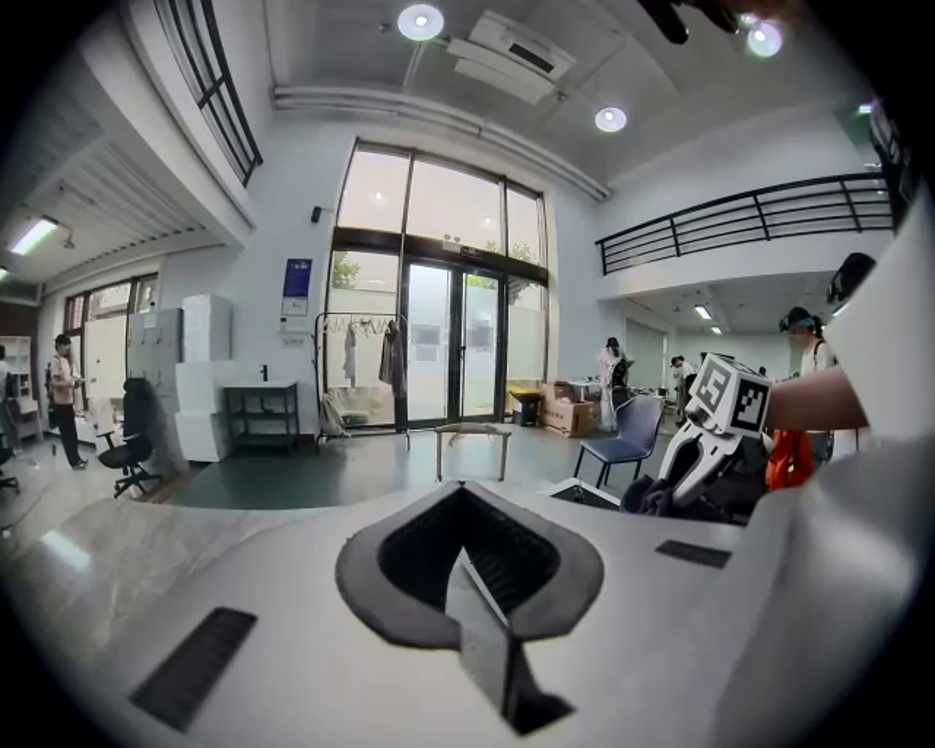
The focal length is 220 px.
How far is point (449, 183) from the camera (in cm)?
273.3
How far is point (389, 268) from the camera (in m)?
2.60
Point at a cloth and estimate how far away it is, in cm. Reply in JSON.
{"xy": [390, 360], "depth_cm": 232.1}
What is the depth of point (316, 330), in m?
2.10
